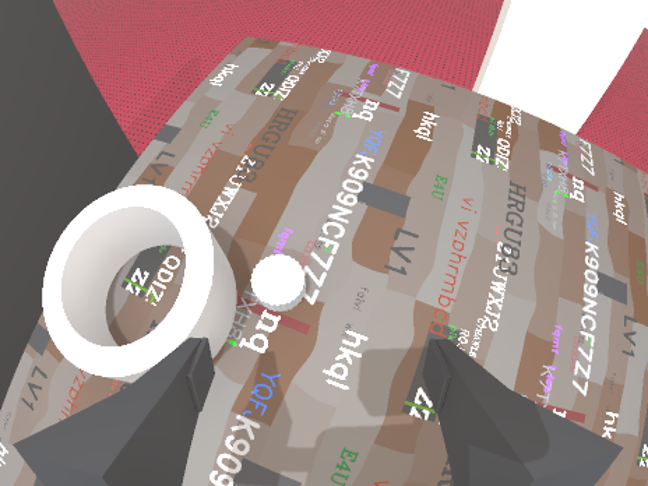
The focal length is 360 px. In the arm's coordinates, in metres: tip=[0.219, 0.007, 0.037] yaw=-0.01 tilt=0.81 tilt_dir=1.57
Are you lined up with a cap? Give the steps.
Cap: pixel (278, 282)
Where the gripper would land if it went straight down: (320, 375)
Error right in the image ≈ -0.022 m
Error up in the image ≈ 0.049 m
Image right, in the arm's axes = (cos(yaw), sin(yaw)) = (cos(-0.01), sin(-0.01)) = (1.000, -0.010)
Image up, in the arm's axes = (-sin(yaw), cos(yaw)) = (0.010, 1.000)
Move = error right * image right + error up * image up = -0.022 * (1.000, -0.010) + 0.049 * (0.010, 1.000) = (-0.022, 0.049) m
Goal = tip + move = (0.219, 0.007) + (-0.022, 0.049) = (0.197, 0.056) m
Distance to move = sqrt((-0.022)^2 + 0.049^2) = 0.054 m
Lined up (within 0.02 m)? 0.054 >= 0.02, so no
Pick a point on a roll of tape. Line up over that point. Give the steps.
Roll of tape: pixel (102, 259)
Where the gripper would land if it went straight down: (320, 375)
Error right in the image ≈ -0.134 m
Error up in the image ≈ 0.058 m
Image right, in the arm's axes = (cos(yaw), sin(yaw)) = (cos(-0.01), sin(-0.01)) = (1.000, -0.010)
Image up, in the arm's axes = (-sin(yaw), cos(yaw)) = (0.010, 1.000)
Move = error right * image right + error up * image up = -0.134 * (1.000, -0.010) + 0.058 * (0.010, 1.000) = (-0.133, 0.059) m
Goal = tip + move = (0.219, 0.007) + (-0.133, 0.059) = (0.086, 0.066) m
Distance to move = sqrt((-0.133)^2 + 0.059^2) = 0.145 m
Lined up before the move (within 0.02 m)? 0.145 >= 0.02, so no
